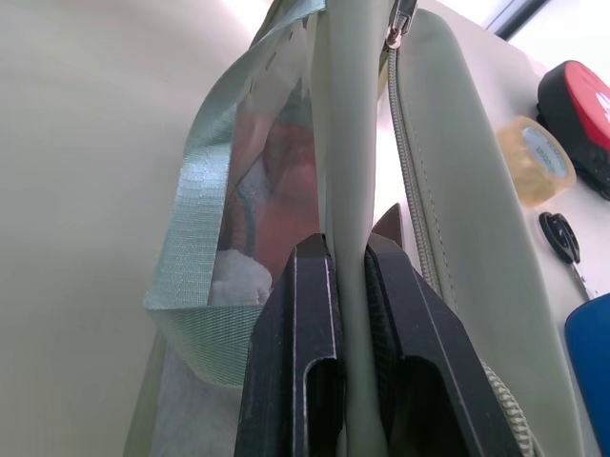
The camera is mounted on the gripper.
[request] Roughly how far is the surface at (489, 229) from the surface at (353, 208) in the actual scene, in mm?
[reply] 45 mm
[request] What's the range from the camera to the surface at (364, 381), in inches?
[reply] 2.6 in
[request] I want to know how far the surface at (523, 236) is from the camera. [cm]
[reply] 9.9 cm
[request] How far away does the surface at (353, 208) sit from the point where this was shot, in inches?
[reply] 3.2 in
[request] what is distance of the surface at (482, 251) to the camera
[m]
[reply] 0.099 m
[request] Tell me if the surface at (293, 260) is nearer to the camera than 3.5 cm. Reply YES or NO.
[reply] NO
